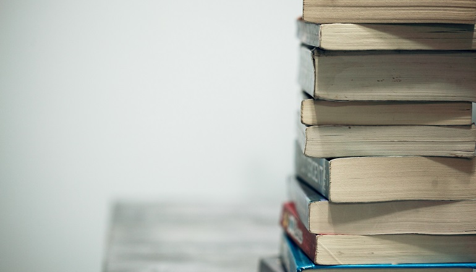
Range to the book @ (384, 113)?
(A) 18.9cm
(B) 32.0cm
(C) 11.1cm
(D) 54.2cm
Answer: (D) 54.2cm
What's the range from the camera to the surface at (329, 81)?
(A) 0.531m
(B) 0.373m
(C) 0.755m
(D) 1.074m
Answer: (A) 0.531m
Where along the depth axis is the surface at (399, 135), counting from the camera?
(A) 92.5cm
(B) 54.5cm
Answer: (B) 54.5cm
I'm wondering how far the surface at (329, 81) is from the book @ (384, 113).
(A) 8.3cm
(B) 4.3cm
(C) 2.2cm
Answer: (B) 4.3cm
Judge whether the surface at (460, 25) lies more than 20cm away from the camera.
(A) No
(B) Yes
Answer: (B) Yes
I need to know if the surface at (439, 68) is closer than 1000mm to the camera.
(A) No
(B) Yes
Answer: (B) Yes
